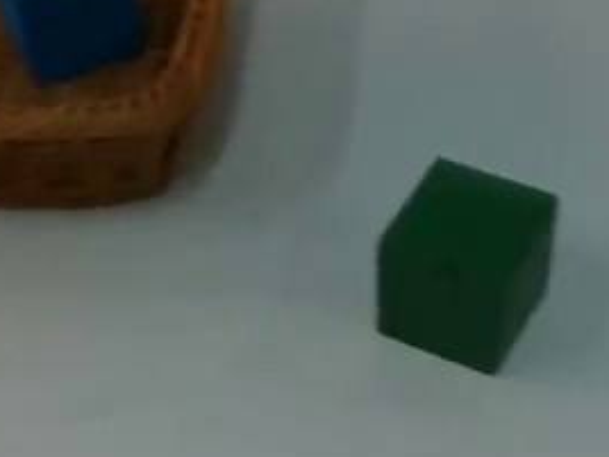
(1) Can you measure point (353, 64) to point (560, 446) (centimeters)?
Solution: 22.4
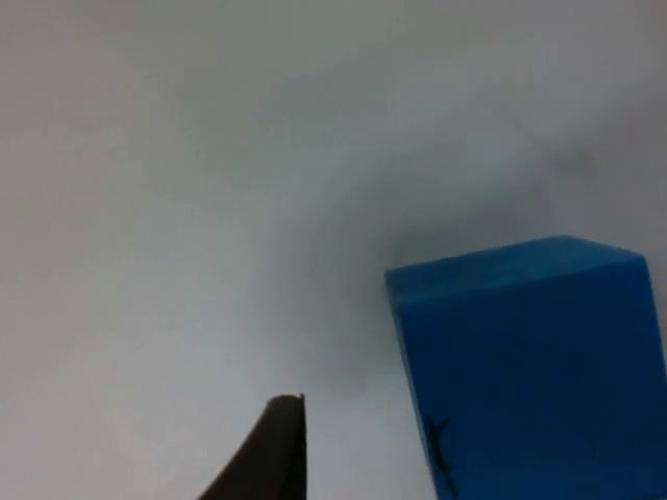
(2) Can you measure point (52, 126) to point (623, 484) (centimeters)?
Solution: 15.9
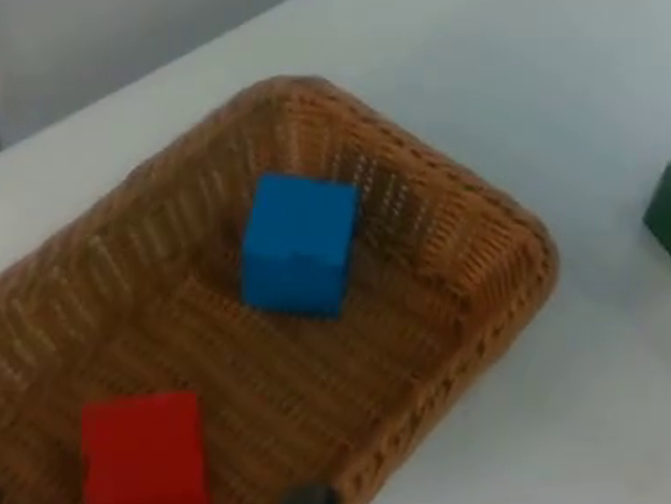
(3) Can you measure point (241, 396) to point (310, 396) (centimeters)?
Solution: 3.3
